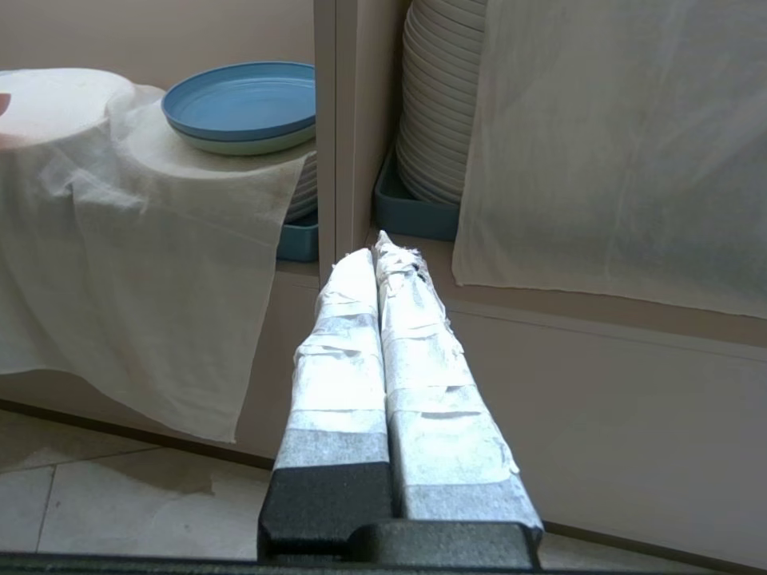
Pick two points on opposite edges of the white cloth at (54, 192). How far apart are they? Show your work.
Real size ≈ 38.8 cm
Edges: (15, 371), (82, 70)
Size in pixels = √((82 − 15)² + (371 − 70)²) = 308 px
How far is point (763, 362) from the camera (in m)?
0.424
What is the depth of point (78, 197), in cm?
51.4
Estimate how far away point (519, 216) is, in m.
0.470
